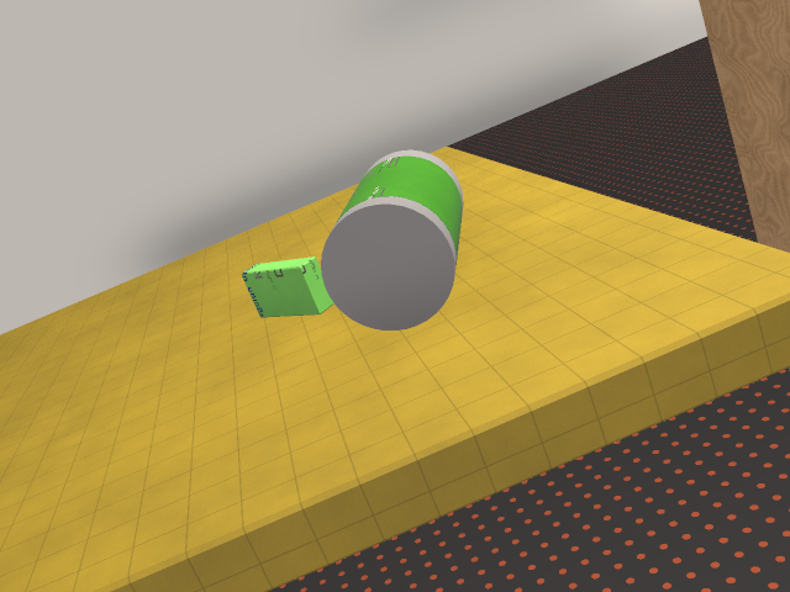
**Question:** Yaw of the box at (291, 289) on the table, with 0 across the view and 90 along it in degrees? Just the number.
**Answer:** 38

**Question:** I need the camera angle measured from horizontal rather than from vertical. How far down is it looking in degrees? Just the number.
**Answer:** 18

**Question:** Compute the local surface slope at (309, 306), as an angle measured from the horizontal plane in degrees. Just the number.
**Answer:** 89

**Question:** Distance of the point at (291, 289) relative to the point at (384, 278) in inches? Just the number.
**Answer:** 4

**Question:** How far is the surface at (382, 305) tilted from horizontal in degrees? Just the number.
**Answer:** 90

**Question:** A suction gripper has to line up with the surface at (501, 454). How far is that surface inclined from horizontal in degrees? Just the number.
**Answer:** 90

